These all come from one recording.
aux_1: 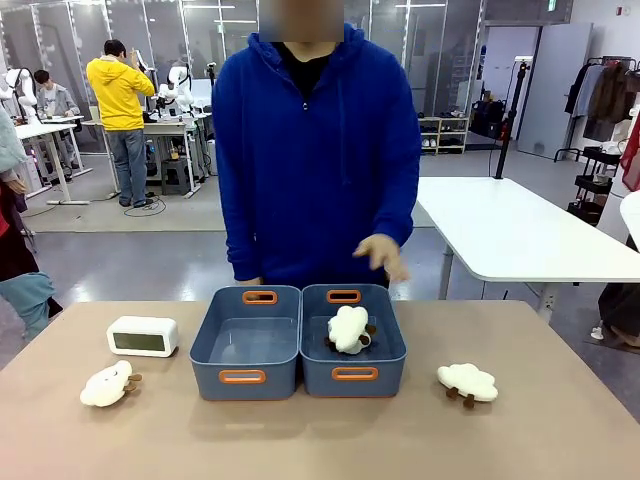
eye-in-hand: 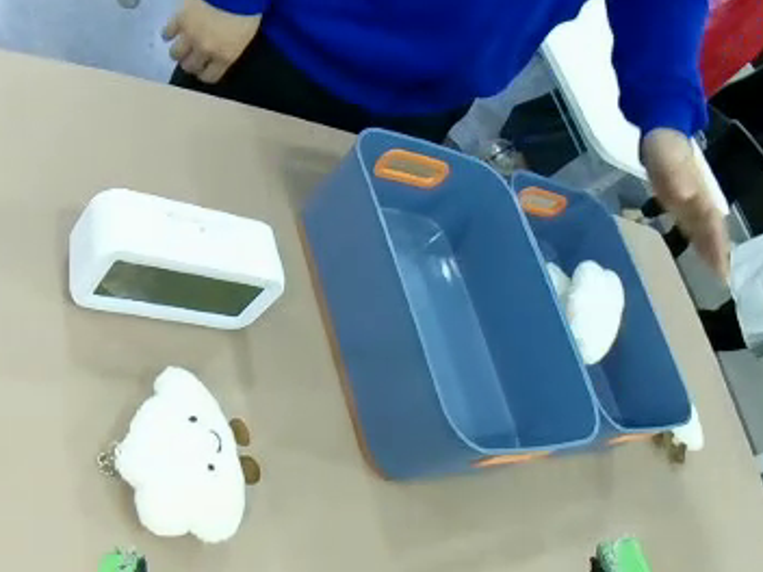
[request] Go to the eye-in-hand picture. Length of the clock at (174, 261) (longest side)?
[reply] 5.7 inches
